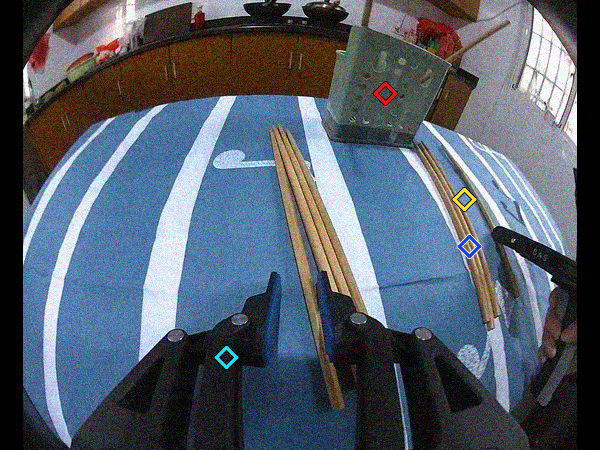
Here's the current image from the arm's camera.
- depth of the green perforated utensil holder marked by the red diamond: 19.5 cm
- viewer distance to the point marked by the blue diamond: 16.2 cm
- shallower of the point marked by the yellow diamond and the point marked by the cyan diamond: The point marked by the cyan diamond
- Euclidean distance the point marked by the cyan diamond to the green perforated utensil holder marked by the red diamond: 26.5 cm
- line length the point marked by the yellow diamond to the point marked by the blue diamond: 9.1 cm
